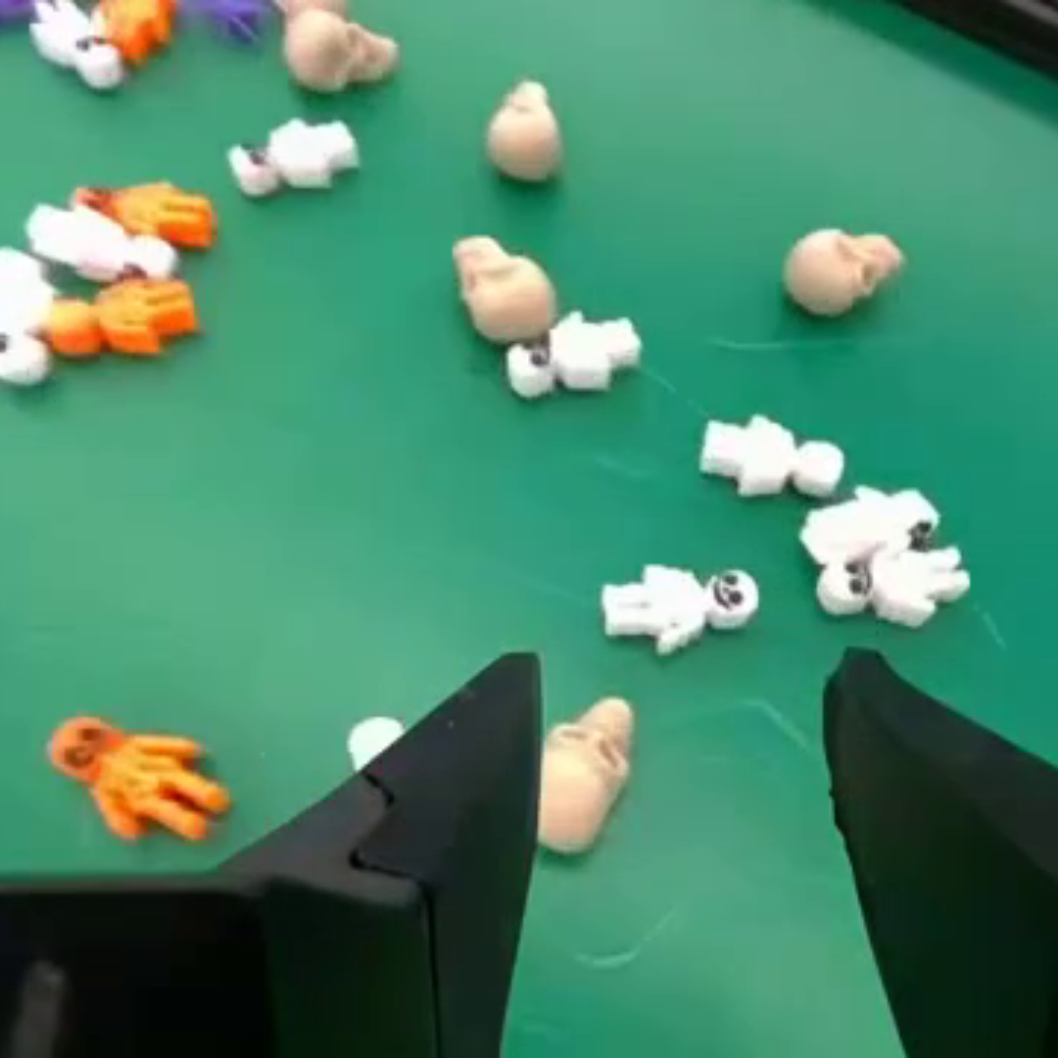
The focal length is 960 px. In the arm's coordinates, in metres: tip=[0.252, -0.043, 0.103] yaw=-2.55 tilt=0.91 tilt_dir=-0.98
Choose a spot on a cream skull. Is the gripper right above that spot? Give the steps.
Cream skull: at (589, 771)
Going straight down, the gripper lands at: (641, 890)
Gap right in the image ~ -0.011 m
Gap up in the image ~ 0.019 m
Image right, in the arm's axes = (cos(yaw), sin(yaw)) = (cos(-2.55), sin(-2.55)) = (-0.830, -0.558)
Image up, in the arm's axes = (-sin(yaw), cos(yaw)) = (0.558, -0.830)
Move = gap right * image right + gap up * image up = -0.011 * (-0.830, -0.558) + 0.019 * (0.558, -0.830) = (0.020, -0.010) m
New position = tip + move = (0.252, -0.043) + (0.020, -0.010) = (0.272, -0.053) m
Distance to move = sqrt(0.020**2 + (-0.010)**2) = 0.022 m
Lined up (within 0.02 m)? 0.022 >= 0.02, so no
